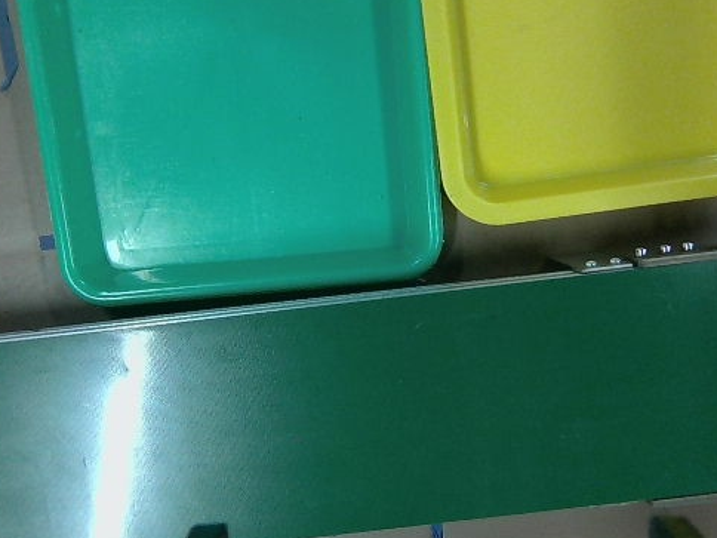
Q1. Please determine how far apart the spot at x=677, y=86 and the spot at x=547, y=528 are. Measure in cm.
A1. 32.9 cm

Q2. So how far away from us is the spot at x=99, y=141 in this picture (cm)?
A2. 47.0 cm

Q3. distance camera the spot at x=547, y=528
Measure in cm.
A3. 50.7 cm

Q4. Has the spot at x=291, y=28 got more than 30 cm of space between it and the camera? Write 1 for yes and 0 for no.
A4. 1

Q5. What is the distance between the spot at x=316, y=223 and the spot at x=451, y=297, measured point to point (cm)?
A5. 11.6 cm

